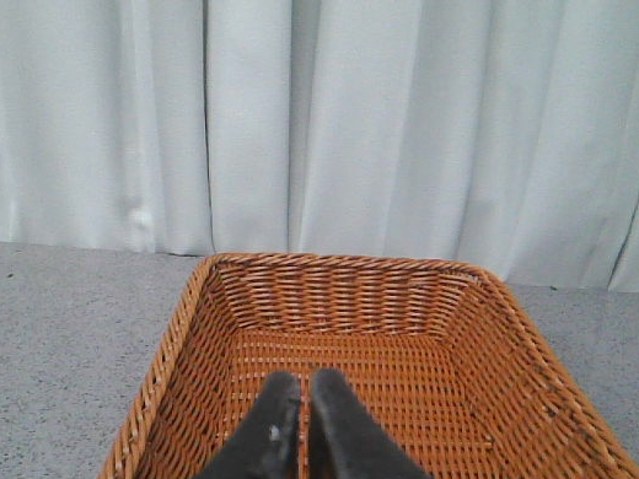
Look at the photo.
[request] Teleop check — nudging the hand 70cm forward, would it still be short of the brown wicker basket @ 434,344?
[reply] no
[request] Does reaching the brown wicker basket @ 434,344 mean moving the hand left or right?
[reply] With the gripper as reference, the brown wicker basket @ 434,344 sits to the right.
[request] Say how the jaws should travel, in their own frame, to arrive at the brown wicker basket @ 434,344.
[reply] The fingertips will meet the brown wicker basket @ 434,344 after a gripper-frame move of 11.1cm right, 15.5cm down and 33.8cm forward.
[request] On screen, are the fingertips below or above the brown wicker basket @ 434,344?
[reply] The fingertips appear below the brown wicker basket @ 434,344 in the shot.
